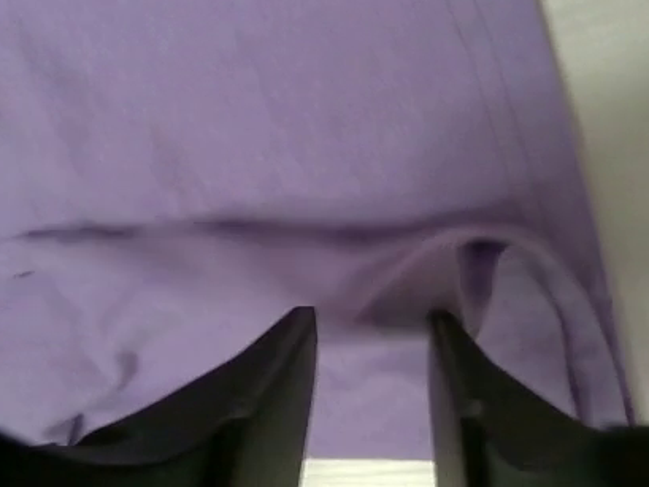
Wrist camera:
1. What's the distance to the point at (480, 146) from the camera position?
The depth is 17.0 centimeters.
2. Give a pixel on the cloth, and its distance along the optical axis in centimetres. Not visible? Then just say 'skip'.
(207, 59), 19.2 centimeters
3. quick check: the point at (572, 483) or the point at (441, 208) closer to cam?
the point at (572, 483)
